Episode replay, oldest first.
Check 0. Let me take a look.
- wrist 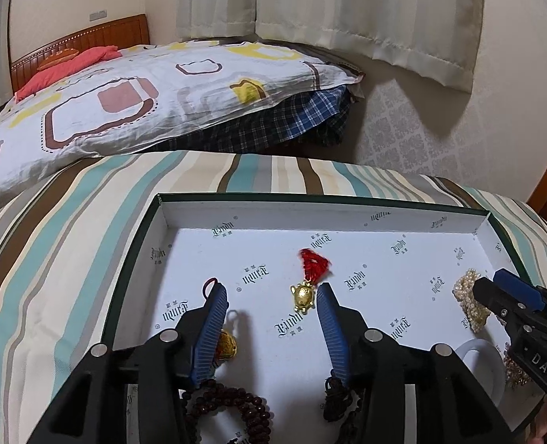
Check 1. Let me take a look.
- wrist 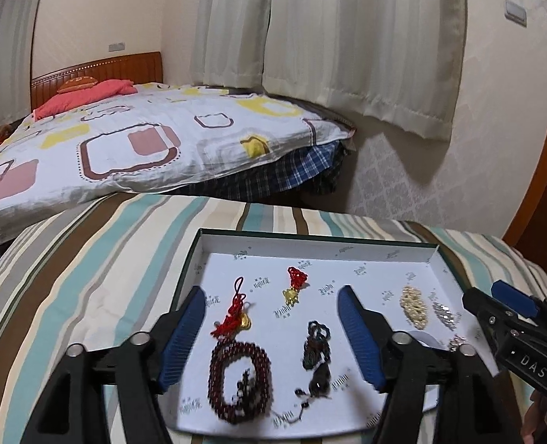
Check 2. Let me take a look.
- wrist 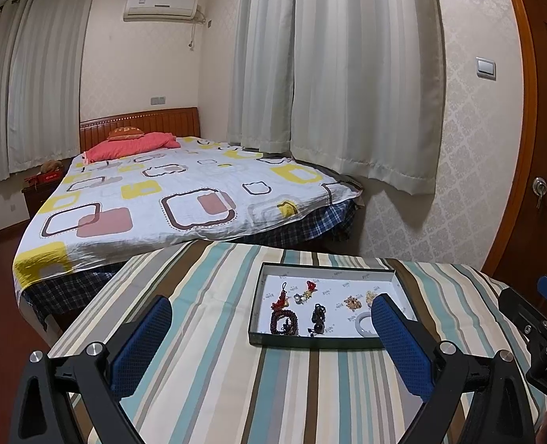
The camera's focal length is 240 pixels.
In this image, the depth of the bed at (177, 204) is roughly 83.2 cm.
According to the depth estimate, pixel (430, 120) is 75.9 cm from the camera.
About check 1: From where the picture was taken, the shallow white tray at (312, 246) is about 28.8 cm away.
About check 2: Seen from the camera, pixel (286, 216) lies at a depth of 96.0 cm.
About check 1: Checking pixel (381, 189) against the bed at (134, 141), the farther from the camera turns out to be pixel (381, 189).
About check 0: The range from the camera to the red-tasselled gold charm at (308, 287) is 15.5 cm.
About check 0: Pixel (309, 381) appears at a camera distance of 11.6 cm.
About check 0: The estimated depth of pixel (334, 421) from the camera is 9.8 cm.
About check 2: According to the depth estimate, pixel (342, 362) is 35.1 cm from the camera.
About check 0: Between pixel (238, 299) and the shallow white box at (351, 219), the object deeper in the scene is the shallow white box at (351, 219).
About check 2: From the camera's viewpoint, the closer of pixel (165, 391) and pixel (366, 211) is pixel (165, 391).
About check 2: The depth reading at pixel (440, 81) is 69.3 cm.
